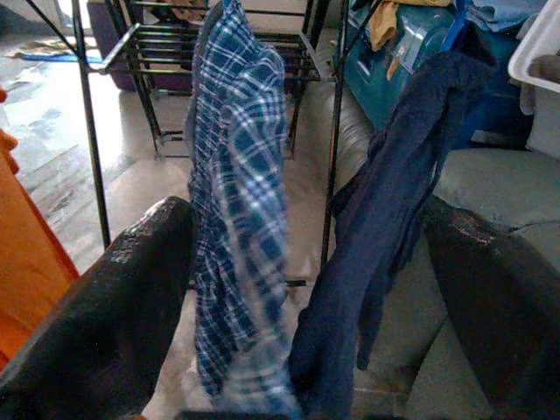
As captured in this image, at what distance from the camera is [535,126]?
60.0cm

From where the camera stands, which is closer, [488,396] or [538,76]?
[488,396]

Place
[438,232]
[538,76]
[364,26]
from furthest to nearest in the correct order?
[364,26] > [538,76] > [438,232]

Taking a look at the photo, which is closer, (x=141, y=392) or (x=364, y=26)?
(x=141, y=392)

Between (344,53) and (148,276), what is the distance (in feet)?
2.884

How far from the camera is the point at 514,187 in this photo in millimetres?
487

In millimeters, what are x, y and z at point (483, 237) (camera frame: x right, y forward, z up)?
(45, 78, -7)

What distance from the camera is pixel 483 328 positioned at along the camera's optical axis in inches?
3.00

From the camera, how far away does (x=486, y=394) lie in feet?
0.248

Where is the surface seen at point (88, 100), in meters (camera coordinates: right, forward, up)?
(-0.415, 0.775, 0.231)

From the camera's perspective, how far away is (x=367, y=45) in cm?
83.2

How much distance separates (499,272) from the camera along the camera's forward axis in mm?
71

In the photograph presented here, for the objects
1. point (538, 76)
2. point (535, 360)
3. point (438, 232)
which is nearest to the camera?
point (535, 360)

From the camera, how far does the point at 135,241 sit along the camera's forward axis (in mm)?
74

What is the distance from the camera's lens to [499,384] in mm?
71

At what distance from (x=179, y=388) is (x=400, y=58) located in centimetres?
84.0

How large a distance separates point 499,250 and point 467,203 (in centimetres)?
47.9

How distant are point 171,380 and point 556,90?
917 millimetres

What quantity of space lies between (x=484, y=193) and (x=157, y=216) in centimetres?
51.2

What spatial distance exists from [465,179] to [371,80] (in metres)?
0.370

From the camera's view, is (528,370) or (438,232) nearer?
(528,370)

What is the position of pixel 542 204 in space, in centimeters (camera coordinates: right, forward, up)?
(34.1, 45.6, 0.2)

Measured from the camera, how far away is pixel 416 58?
633 mm
